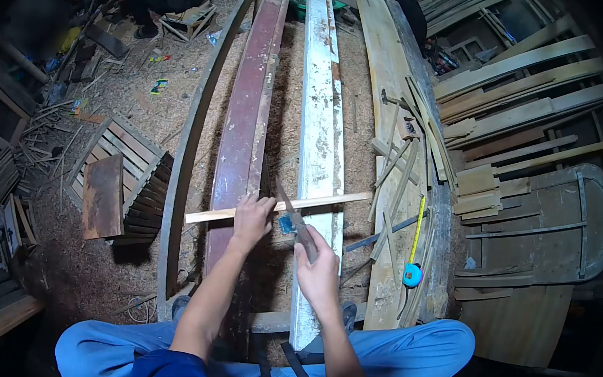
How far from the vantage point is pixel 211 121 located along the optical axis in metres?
1.141

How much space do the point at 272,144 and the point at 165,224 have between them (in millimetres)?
684

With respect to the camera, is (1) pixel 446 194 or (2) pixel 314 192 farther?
(1) pixel 446 194

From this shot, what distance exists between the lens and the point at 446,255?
2.502 ft

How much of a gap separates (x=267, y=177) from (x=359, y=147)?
0.539 metres

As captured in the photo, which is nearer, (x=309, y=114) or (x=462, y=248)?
(x=309, y=114)

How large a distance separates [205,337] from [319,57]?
3.059ft

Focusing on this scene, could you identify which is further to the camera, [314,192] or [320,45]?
[320,45]

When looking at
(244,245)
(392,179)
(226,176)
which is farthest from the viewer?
(392,179)

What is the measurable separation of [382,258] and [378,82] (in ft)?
2.364

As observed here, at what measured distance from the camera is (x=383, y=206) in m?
0.722

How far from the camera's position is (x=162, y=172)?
0.732m

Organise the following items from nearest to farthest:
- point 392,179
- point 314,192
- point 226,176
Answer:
point 226,176 → point 314,192 → point 392,179

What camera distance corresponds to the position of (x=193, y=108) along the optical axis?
627mm

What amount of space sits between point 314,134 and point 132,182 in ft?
2.207

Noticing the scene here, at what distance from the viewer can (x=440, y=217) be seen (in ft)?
2.616

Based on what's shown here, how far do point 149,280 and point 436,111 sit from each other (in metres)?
1.740

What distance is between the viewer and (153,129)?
3.531 feet

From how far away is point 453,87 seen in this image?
1.593 meters

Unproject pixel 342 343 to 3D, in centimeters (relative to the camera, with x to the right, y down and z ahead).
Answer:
(6.7, 24.2, 28.8)

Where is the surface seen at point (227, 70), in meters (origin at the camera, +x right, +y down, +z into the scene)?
(-0.468, -0.776, 1.261)

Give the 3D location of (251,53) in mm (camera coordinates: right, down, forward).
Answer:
(-175, -491, 689)

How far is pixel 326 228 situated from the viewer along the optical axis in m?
0.640
